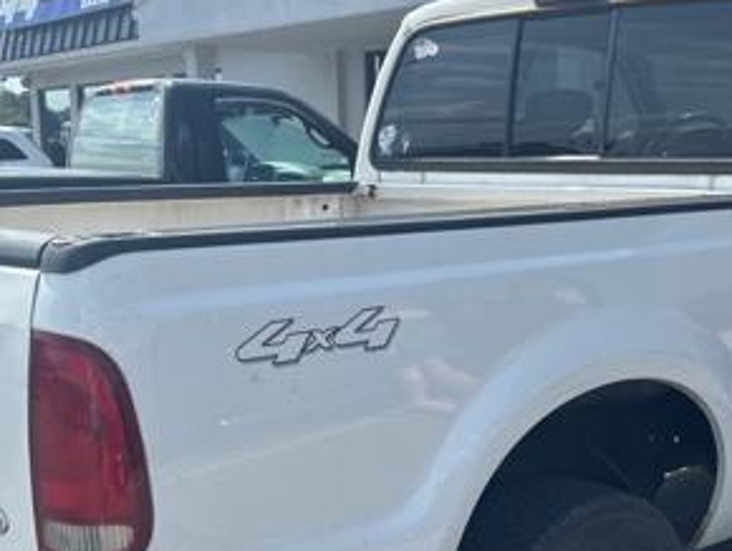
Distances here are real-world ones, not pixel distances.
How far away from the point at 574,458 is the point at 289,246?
1328mm

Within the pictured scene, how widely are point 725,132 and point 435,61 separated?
1333 mm

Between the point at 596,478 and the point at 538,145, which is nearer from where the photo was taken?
the point at 596,478

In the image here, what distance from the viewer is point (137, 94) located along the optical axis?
1001cm

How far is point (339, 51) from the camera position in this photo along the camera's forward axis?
669 inches

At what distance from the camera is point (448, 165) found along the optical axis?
4680 millimetres

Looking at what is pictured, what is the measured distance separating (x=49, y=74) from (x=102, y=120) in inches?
612

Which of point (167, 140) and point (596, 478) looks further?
point (167, 140)

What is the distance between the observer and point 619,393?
306 cm

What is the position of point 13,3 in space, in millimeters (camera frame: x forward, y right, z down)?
(24794, -6910, -5290)

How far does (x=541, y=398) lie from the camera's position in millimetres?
2719

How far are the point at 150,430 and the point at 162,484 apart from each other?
0.10m

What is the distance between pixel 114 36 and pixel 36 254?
19.4 meters

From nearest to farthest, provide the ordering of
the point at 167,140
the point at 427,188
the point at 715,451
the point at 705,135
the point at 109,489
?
the point at 109,489 → the point at 715,451 → the point at 705,135 → the point at 427,188 → the point at 167,140

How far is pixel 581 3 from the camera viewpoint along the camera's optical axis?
4236 millimetres

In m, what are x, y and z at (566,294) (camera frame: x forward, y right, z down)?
(2.78, 0.45, 0.04)

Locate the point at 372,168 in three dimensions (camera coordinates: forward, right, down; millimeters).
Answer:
(5066, 27, -433)

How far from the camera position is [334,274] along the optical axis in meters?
2.36

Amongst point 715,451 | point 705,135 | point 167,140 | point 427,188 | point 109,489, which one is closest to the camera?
point 109,489

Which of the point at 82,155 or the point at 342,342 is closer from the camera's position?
the point at 342,342

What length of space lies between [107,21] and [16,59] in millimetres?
3718

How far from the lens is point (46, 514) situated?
2.18 m

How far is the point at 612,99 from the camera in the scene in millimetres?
4146
